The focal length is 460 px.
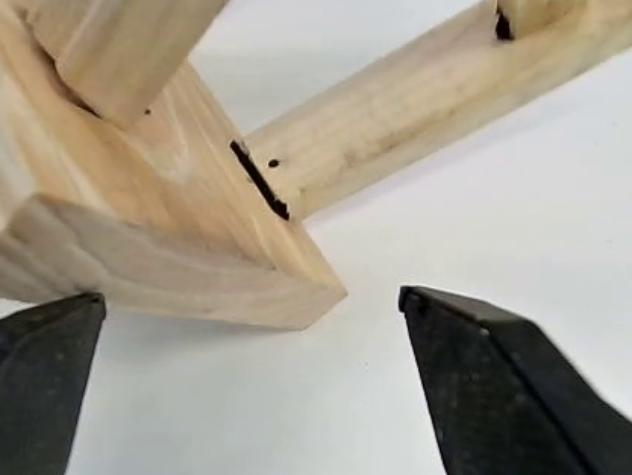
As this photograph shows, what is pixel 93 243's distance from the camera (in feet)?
0.26

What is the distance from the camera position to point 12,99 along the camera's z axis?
7.4 centimetres

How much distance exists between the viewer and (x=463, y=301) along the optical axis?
89 millimetres

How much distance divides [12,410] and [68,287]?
1.18 inches

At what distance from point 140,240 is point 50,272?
1.7cm

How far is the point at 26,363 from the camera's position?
0.212ft

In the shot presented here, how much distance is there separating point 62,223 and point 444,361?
71 mm

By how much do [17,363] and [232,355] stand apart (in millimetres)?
111

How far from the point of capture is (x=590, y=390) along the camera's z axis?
6.4 cm

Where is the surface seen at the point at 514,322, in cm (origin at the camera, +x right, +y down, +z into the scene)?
(3.0, 1.3, 7.5)

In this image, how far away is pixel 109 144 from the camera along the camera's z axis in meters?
0.09

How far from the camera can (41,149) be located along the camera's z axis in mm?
71

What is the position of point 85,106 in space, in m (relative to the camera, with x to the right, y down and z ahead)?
(-0.047, -0.027, 0.090)

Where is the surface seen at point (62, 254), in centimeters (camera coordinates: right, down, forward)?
(-4.6, 0.3, 7.9)

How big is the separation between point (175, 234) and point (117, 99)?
0.102ft

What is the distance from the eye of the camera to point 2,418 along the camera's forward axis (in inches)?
2.33

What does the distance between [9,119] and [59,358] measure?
4.1 centimetres

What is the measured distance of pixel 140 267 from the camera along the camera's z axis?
0.09m
